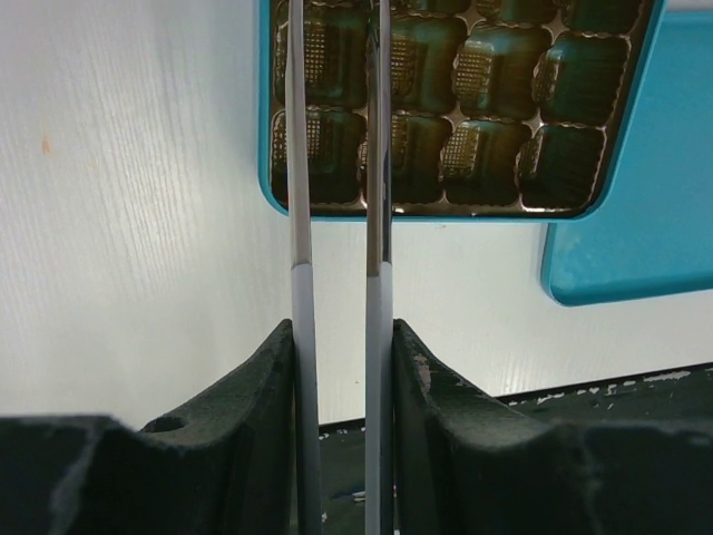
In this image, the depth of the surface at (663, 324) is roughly 39 centimeters.
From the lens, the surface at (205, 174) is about 26 centimeters away.
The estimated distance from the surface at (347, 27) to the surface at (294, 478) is 19 centimeters.
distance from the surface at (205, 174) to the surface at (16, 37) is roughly 10 centimeters
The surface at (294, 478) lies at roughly 11 centimeters from the camera.
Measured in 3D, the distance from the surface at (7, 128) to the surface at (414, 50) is 20 centimeters.
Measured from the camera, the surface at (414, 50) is 22 centimeters away.
